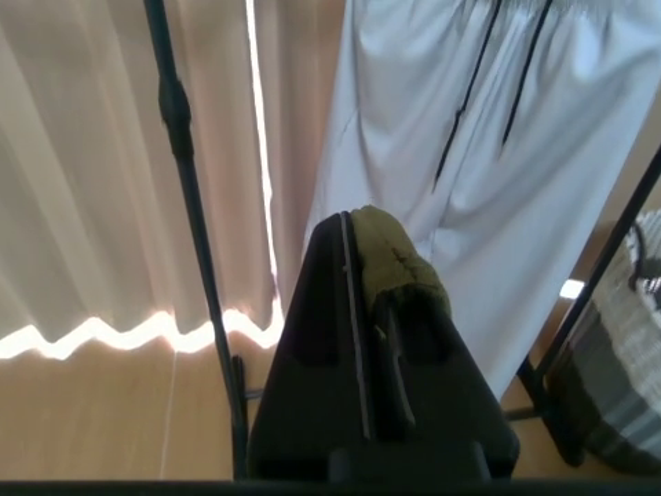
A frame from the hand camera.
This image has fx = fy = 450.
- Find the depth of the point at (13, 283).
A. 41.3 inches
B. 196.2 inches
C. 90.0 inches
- A
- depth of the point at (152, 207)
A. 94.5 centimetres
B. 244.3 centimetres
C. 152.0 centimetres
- A
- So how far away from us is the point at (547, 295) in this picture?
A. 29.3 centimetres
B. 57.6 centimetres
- B
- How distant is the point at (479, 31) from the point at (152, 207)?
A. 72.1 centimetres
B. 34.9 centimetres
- A
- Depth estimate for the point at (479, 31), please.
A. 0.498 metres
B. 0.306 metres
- A
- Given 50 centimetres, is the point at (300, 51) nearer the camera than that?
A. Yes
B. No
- B
